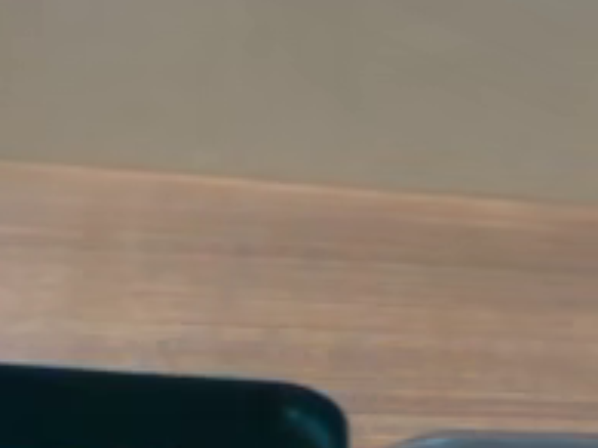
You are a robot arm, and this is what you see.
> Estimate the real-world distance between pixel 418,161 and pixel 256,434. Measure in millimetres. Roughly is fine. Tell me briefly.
The distance of pixel 418,161 from pixel 256,434 is about 290 mm.
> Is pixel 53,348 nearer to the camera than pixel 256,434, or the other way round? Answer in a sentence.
Between pixel 256,434 and pixel 53,348, the one closer to the camera is pixel 256,434.
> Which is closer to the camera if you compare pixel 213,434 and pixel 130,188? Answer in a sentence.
In this photo, of pixel 213,434 and pixel 130,188, the one closer to the camera is pixel 213,434.
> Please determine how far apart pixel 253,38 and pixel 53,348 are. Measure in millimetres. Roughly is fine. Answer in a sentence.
A string stretched from pixel 253,38 to pixel 53,348 would measure 227 mm.
